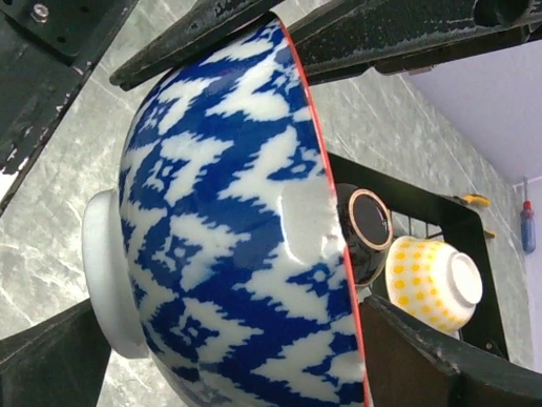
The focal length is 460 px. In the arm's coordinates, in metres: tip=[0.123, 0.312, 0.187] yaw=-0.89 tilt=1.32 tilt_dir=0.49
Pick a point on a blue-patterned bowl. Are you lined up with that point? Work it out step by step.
Blue-patterned bowl: pixel (228, 278)
Going straight down, the gripper lands at: (70, 368)
Offset right in the picture ~ -0.041 m (measured in the arm's xy plane; from this camera angle, the point appears right of the landing spot)
Offset up in the picture ~ -0.014 m (measured in the arm's xy plane; from this camera angle, the point appears above the landing spot)
Picture right, in the arm's axes = (cos(yaw), sin(yaw)) = (cos(-0.89), sin(-0.89)) = (0.629, -0.777)
Picture up, in the arm's axes = (-sin(yaw), cos(yaw)) = (0.777, 0.629)
Move = offset right * picture right + offset up * picture up = -0.041 * (0.629, -0.777) + (-0.014) * (0.777, 0.629) = (-0.037, 0.023) m
Target = tip + move = (0.123, 0.312) + (-0.037, 0.023) = (0.086, 0.335) m
Length of the move = sqrt((-0.037)**2 + 0.023**2) = 0.044 m
Lined up (within 0.02 m)? 0.044 >= 0.02, so no
